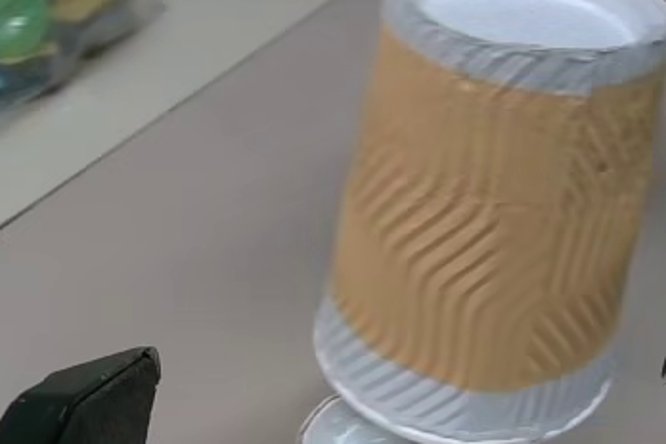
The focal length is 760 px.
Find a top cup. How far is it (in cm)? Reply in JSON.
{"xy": [492, 201], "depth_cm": 12.0}
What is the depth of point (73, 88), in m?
0.434
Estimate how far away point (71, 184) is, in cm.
36.5
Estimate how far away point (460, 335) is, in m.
0.134
